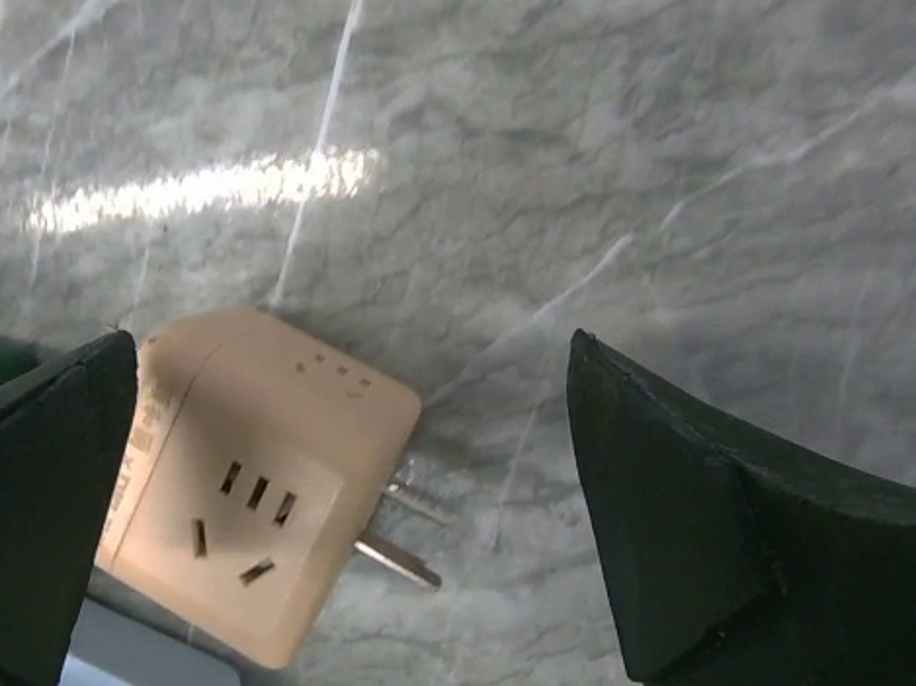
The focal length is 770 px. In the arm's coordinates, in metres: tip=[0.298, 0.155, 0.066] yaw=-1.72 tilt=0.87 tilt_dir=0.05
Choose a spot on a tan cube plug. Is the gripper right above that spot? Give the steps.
Tan cube plug: at (266, 438)
Going straight down, the gripper lands at: (405, 323)
Offset right in the picture ≈ -0.015 m
Offset up in the picture ≈ -0.016 m
Picture right, in the arm's axes = (cos(yaw), sin(yaw)) = (cos(-1.72), sin(-1.72)) = (-0.149, -0.989)
Picture up, in the arm's axes = (-sin(yaw), cos(yaw)) = (0.989, -0.149)
Move = offset right × picture right + offset up × picture up = -0.015 × (-0.149, -0.989) + (-0.016) × (0.989, -0.149) = (-0.014, 0.017) m
Target = tip + move = (0.298, 0.155) + (-0.014, 0.017) = (0.284, 0.172) m
Length of the move = √((-0.014)² + 0.017²) = 0.022 m
Lined up (within 0.02 m)? 0.022 ≥ 0.02, so no
